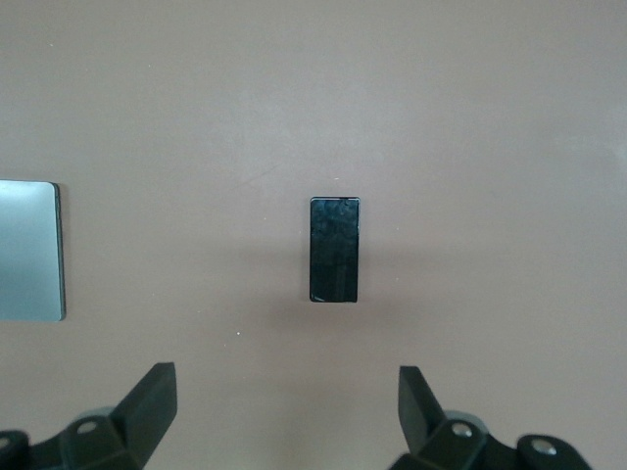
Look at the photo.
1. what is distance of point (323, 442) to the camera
60.4 centimetres
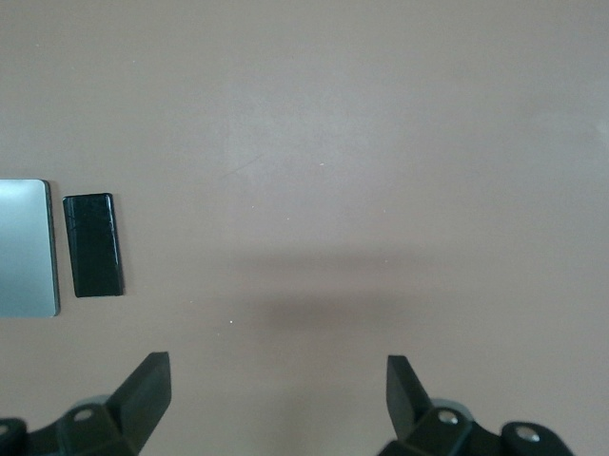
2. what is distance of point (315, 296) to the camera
56.5 centimetres
